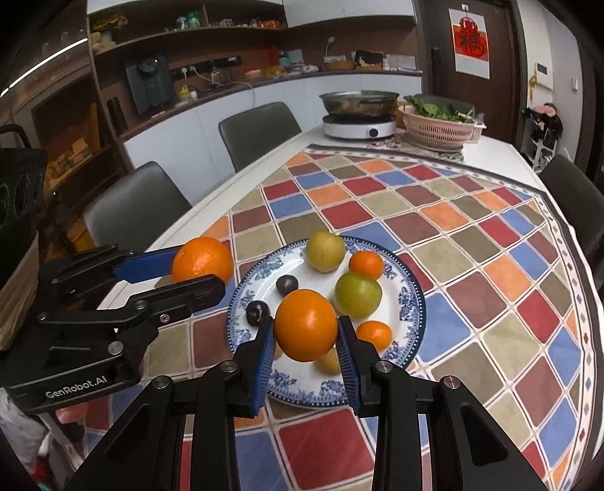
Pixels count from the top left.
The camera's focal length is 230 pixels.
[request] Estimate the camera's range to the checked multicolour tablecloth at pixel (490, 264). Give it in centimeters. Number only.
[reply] 24.9
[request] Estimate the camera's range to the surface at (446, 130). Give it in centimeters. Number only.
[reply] 44.8
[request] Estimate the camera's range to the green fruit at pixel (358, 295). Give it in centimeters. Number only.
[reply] 20.9
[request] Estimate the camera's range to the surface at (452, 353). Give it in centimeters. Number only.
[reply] 18.6
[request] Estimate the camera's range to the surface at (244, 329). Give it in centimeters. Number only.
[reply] 23.7
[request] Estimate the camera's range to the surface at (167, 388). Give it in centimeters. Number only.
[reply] 6.2
